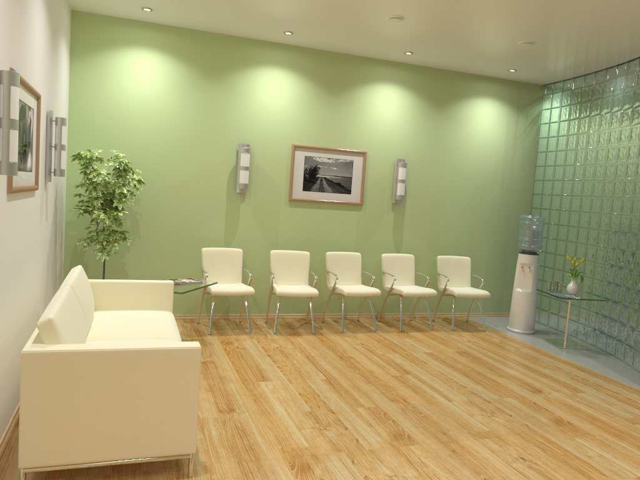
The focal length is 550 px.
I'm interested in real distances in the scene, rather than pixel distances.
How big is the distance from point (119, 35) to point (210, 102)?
1.17 m

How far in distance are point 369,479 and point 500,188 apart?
5.61m

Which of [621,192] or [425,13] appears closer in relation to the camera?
[425,13]

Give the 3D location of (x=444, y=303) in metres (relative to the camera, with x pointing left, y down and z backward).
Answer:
(-1.74, 0.89, -7.75)

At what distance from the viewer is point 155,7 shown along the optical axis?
5.58m

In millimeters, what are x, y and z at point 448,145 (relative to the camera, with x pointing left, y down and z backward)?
(-1739, -1282, -7504)

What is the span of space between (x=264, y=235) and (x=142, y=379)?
399cm

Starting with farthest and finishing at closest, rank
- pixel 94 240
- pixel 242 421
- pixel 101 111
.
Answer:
pixel 101 111 → pixel 94 240 → pixel 242 421

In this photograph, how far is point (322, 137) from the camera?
692 centimetres

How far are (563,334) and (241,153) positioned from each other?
186 inches

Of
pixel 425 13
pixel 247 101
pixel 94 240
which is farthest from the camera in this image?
pixel 247 101

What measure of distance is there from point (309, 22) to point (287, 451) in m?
4.24

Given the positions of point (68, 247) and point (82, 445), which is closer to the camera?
point (82, 445)

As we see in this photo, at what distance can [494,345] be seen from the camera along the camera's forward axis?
6.39m

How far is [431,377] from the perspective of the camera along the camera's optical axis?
5.08 m

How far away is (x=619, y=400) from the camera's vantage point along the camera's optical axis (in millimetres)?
4814

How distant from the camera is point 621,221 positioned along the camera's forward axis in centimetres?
630

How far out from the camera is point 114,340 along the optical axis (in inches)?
149

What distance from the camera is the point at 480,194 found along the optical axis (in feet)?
25.4

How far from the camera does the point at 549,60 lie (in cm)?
654

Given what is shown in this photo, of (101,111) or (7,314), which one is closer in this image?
(7,314)

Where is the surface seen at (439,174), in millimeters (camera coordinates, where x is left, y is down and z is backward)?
(-1612, -884, -7505)

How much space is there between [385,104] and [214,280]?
123 inches
